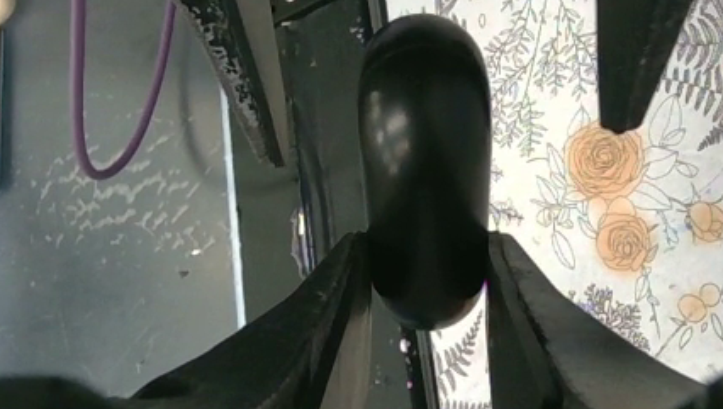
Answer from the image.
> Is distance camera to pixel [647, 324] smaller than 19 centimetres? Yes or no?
no
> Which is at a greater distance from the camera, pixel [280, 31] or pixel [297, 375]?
pixel [280, 31]
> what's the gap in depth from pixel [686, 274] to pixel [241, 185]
18 centimetres
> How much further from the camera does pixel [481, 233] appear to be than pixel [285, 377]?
6 centimetres
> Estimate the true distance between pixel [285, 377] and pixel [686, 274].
28 centimetres
